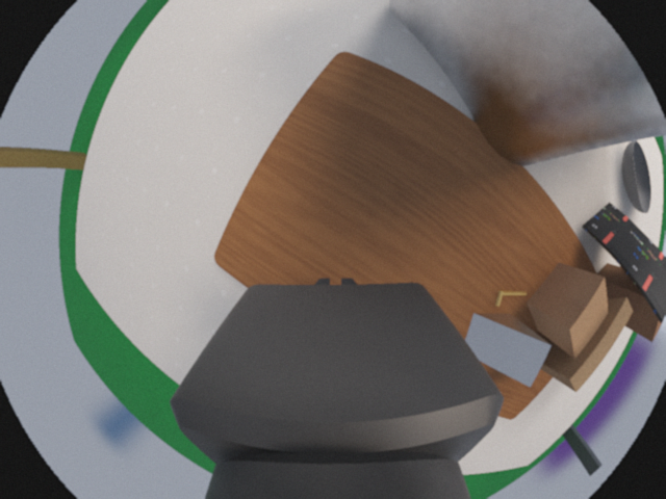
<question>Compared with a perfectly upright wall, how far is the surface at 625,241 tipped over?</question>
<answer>32°.</answer>
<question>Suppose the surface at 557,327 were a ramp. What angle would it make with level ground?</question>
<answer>90°.</answer>
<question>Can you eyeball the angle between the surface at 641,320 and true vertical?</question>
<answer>0°.</answer>
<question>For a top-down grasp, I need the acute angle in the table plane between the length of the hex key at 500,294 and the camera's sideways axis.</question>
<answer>4°.</answer>
